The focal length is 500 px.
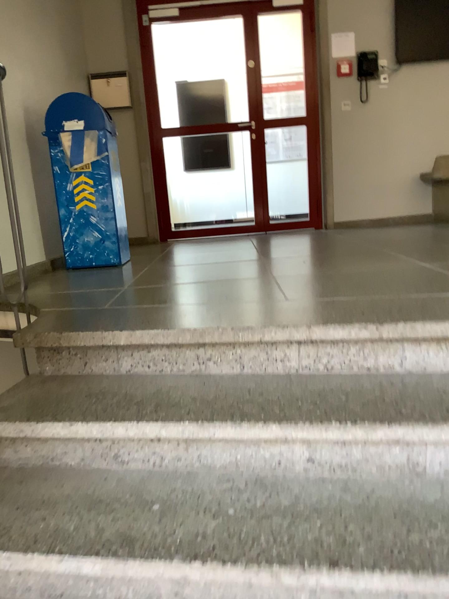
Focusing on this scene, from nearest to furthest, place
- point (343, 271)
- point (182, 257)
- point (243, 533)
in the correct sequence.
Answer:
1. point (243, 533)
2. point (343, 271)
3. point (182, 257)

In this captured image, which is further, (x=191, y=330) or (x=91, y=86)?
(x=91, y=86)

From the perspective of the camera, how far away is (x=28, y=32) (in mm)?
3180

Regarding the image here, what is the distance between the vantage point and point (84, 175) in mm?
3133

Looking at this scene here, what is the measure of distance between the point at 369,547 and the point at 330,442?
0.27 m

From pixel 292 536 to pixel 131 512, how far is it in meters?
0.39

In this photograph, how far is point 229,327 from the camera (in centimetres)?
154

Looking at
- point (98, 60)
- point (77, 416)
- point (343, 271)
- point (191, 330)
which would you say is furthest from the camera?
point (98, 60)

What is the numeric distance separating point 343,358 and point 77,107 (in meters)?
2.43

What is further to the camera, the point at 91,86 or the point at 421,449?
the point at 91,86

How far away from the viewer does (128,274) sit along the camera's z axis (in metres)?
2.86

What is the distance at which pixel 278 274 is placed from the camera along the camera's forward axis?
2.38 m

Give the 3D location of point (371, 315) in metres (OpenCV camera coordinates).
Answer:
(0.46, 0.07, 1.54)

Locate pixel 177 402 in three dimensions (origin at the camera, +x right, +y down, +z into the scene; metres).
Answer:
(-0.13, 0.31, 1.41)

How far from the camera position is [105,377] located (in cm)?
165

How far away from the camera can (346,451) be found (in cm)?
128

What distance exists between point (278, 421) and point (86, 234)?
2.27m

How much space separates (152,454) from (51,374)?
0.53m

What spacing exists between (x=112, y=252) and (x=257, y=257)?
0.95m

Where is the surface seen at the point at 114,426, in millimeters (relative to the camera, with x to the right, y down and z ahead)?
(-293, 358, 1335)

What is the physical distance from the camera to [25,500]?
1279 millimetres

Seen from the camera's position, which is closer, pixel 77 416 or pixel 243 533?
pixel 243 533

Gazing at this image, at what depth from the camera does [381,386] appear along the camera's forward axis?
1423 mm
